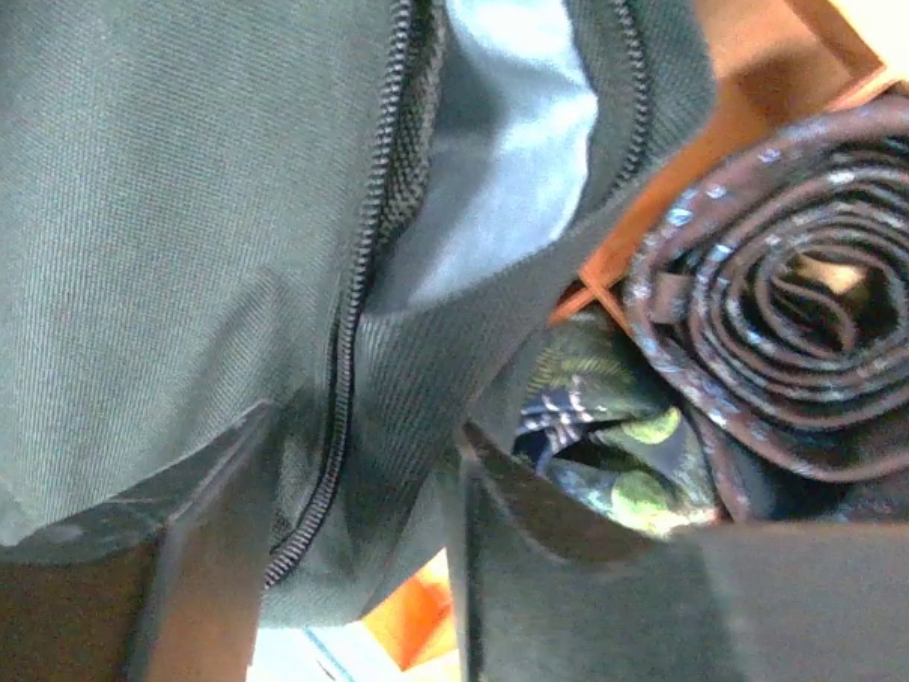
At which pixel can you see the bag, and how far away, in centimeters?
(53, 246), 16.7 cm

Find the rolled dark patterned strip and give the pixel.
(805, 306)

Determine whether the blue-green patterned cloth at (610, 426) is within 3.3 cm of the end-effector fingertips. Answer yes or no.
No

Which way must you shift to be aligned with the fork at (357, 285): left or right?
Not found

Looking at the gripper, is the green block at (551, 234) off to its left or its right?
Green block not found

